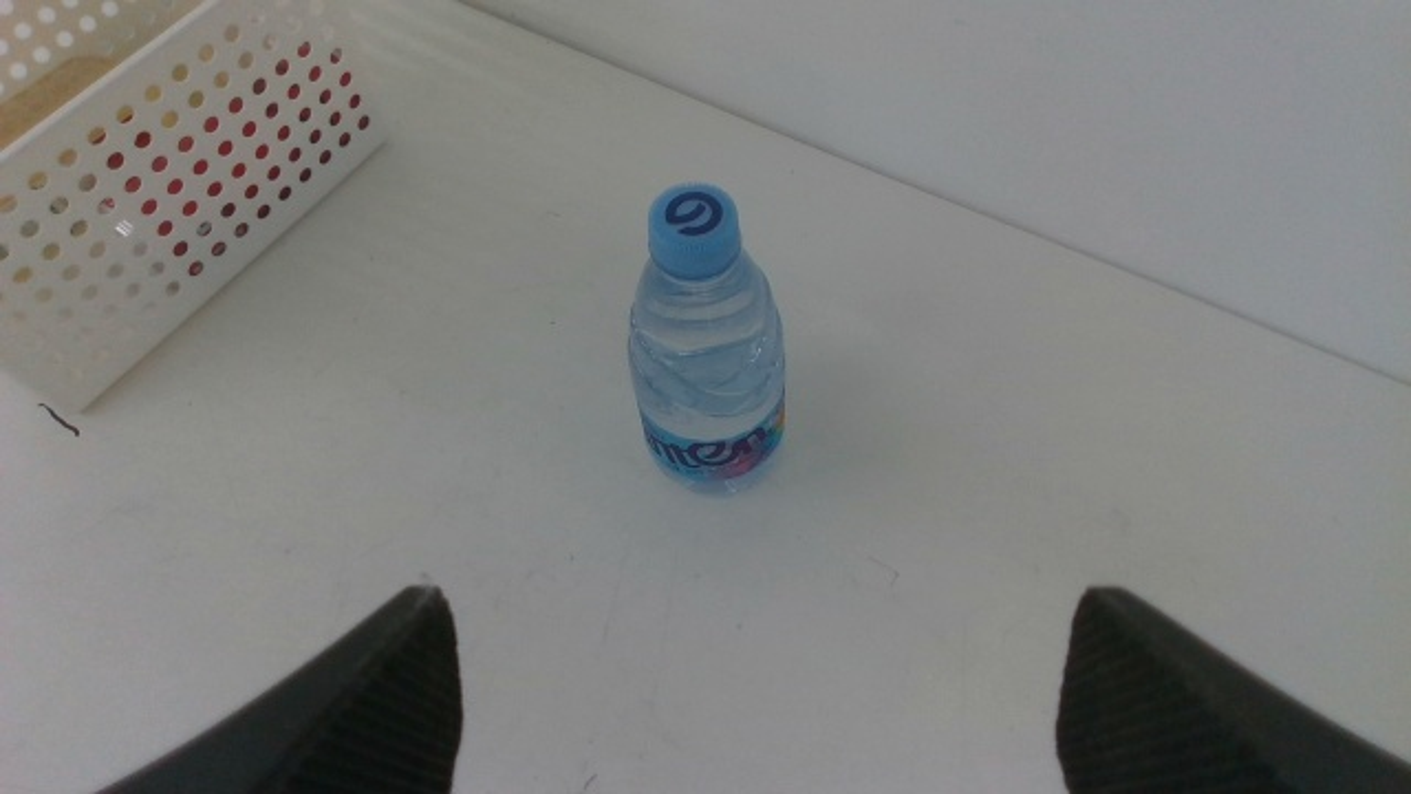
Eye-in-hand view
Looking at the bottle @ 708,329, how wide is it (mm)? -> Around 59 mm, I'd say.
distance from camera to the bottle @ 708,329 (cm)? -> I'd say 35.3 cm.
